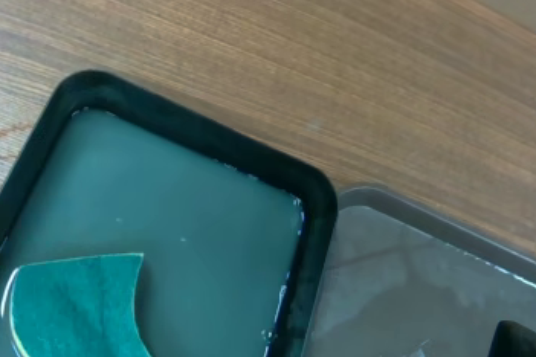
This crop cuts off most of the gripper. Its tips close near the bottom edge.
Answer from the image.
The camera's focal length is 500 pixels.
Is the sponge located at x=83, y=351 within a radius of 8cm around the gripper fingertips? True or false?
false
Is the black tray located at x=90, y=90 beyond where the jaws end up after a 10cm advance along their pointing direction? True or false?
true
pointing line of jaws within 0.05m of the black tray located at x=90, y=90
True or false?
false
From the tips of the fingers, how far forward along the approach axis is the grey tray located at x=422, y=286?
Approximately 221mm.
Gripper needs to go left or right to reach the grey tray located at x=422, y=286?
From what I can see, right.
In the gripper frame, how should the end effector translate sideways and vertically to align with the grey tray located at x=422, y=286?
Shift 133mm to the right and 161mm down.
